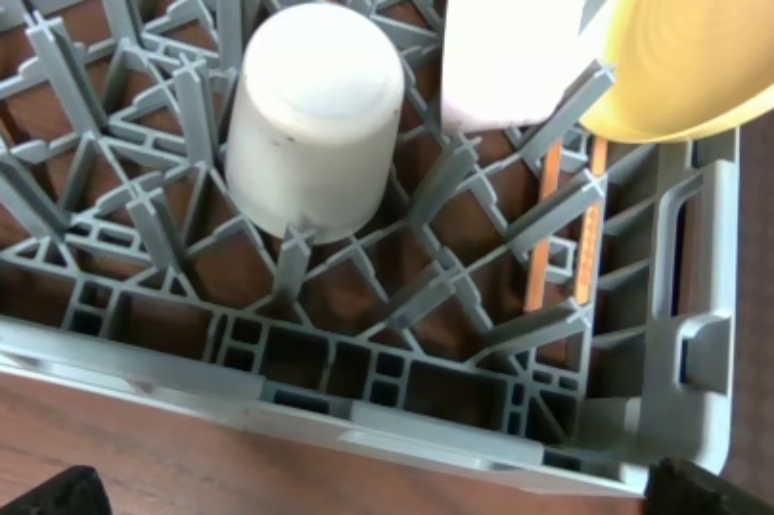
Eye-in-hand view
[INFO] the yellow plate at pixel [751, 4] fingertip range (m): 0.26
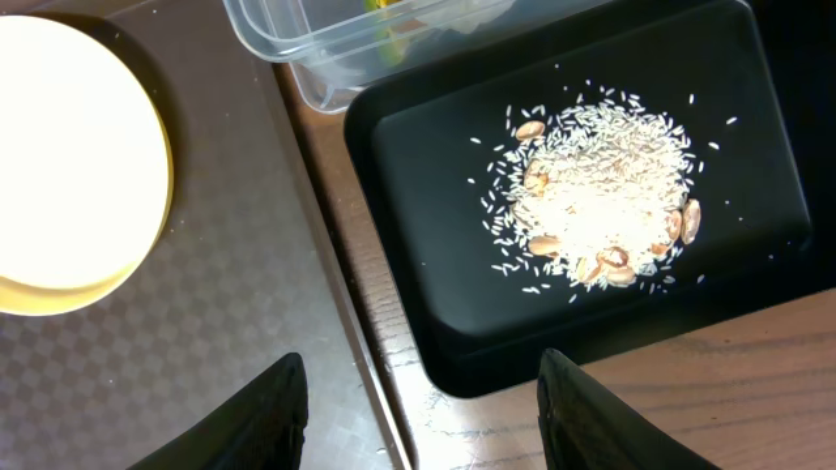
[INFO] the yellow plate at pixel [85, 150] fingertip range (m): 0.30
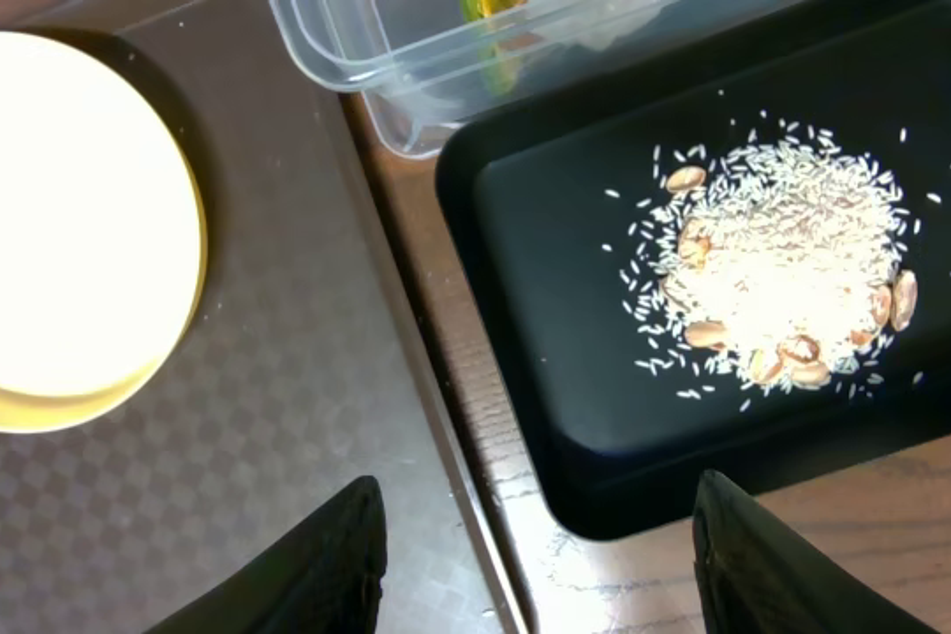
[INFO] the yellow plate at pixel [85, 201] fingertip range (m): 0.30
